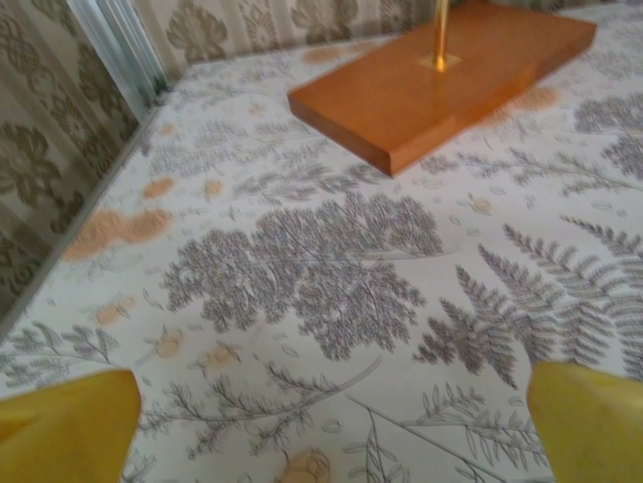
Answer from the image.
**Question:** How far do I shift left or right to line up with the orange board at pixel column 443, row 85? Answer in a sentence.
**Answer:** My estimate is 3.2 in to the right.

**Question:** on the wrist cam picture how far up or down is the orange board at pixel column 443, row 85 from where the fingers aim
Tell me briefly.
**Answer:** 2.0 in up in the wrist view.

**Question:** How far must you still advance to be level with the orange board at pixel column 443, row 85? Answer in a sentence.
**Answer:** It's 8.9 in.

